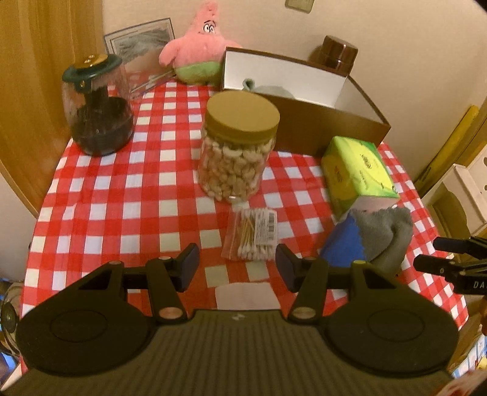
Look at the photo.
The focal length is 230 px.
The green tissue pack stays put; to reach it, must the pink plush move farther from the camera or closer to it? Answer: Closer
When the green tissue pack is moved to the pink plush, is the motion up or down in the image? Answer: Up
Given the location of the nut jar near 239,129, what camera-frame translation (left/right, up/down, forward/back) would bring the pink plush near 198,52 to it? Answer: 3.8 inches to the right, then 10.5 inches down, then 8.8 inches back
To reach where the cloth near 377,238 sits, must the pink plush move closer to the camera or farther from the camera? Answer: Closer
